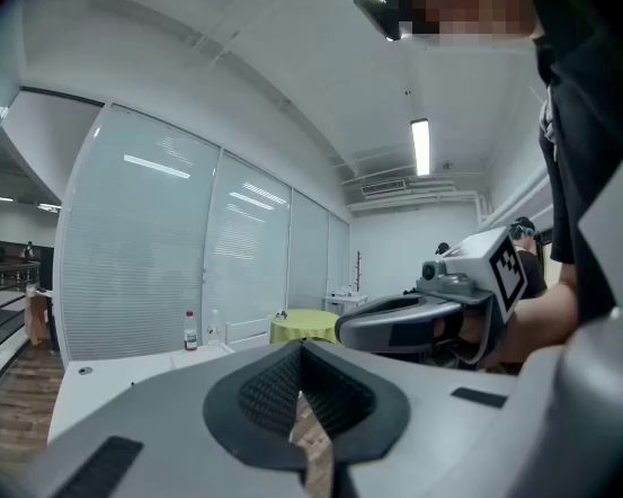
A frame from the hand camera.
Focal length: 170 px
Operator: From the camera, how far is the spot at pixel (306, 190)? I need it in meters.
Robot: ~2.637 meters.
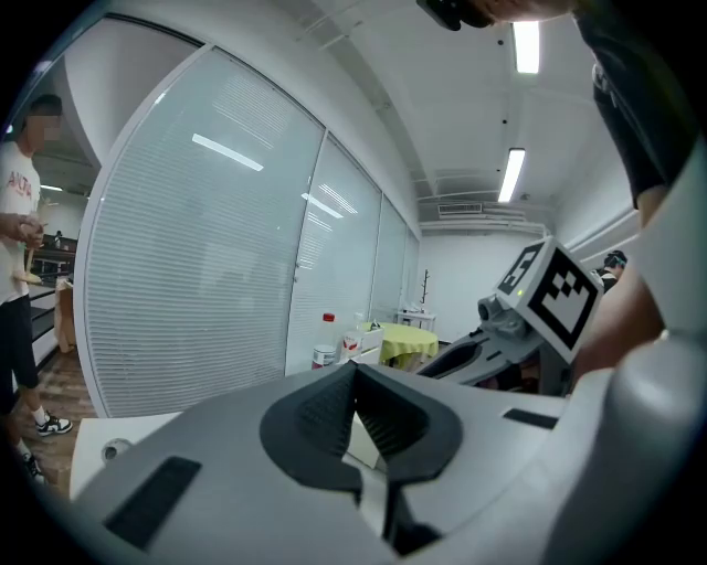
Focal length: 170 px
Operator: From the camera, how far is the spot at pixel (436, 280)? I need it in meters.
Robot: ~3.552 meters.
